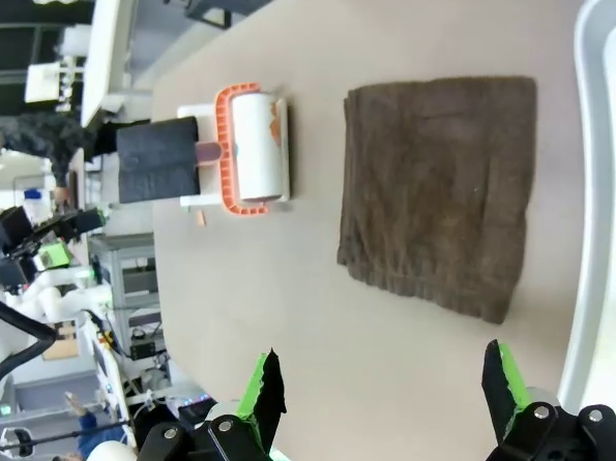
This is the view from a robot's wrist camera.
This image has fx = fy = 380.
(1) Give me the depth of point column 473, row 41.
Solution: 9.1in
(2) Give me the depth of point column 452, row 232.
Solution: 9.8in
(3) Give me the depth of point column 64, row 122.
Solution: 62.2in
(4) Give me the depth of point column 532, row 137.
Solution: 8.1in
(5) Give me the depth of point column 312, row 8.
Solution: 13.8in
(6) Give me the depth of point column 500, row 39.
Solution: 8.5in
